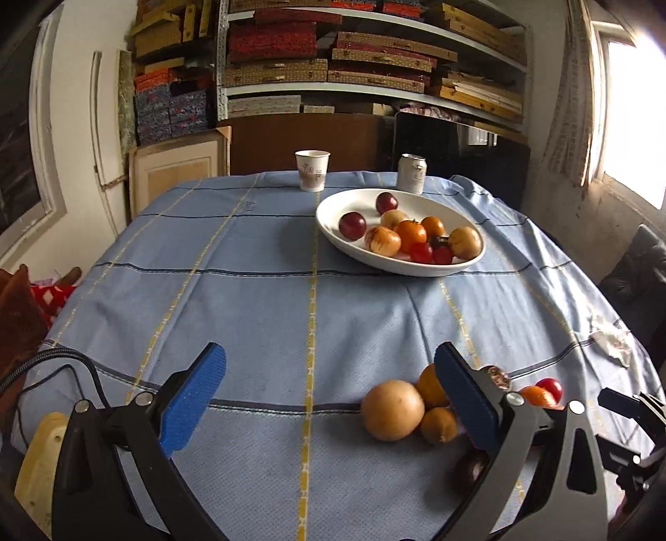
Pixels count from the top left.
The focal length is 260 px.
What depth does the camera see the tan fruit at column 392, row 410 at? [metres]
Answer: Close to 0.146 metres.
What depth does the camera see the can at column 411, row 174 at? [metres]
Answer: Close to 0.524 metres.
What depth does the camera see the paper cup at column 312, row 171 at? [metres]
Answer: Close to 0.509 metres.
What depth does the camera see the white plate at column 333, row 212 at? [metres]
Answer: Close to 0.396 metres.
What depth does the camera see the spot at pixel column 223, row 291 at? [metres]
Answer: Close to 0.270 metres.
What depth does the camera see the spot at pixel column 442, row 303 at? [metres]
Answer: Close to 0.269 metres.
